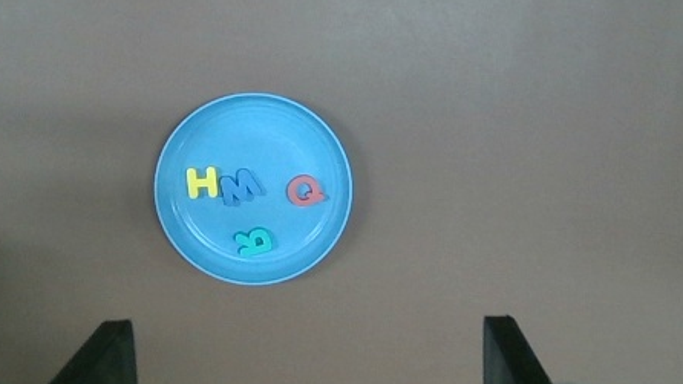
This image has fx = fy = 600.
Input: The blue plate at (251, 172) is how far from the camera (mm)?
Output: 611
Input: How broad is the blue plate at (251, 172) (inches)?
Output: 7.8
